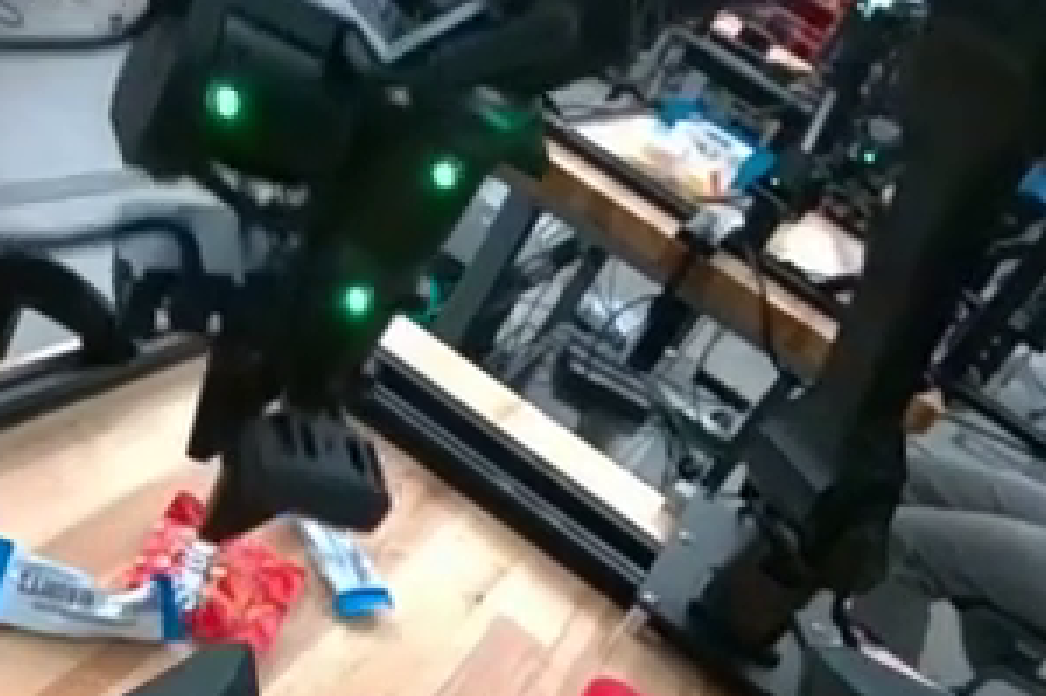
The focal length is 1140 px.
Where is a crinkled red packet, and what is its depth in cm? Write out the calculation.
Pixel: (239, 585)
Opposite edges: (147, 535), (281, 624)
Size in pixels = √((281 - 147)² + (624 - 535)²) = 161 px
Physical size ≈ 7.7 cm
Distance = focal length · physical size / size in pixels = 1140 · 7.7 / 161 = 54.5 cm
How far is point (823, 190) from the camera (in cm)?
177.2
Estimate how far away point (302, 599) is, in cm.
56.2
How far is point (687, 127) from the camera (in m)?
2.147
